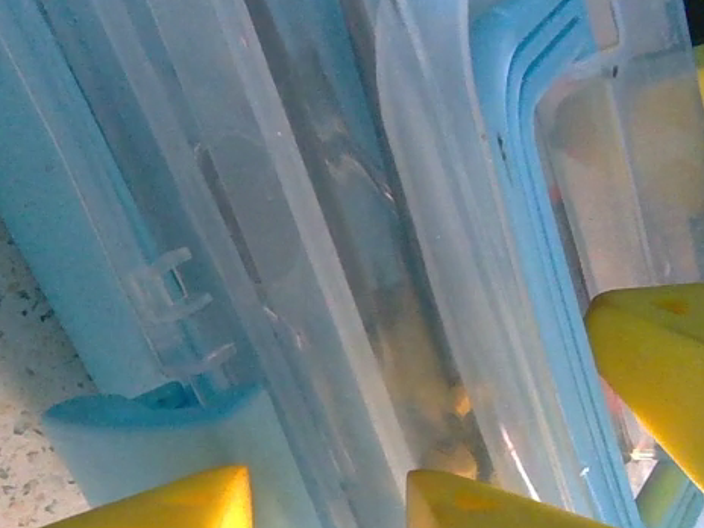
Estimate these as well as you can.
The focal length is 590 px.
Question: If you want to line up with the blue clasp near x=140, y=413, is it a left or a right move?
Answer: left

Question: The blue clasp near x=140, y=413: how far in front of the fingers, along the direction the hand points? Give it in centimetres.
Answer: 1.2

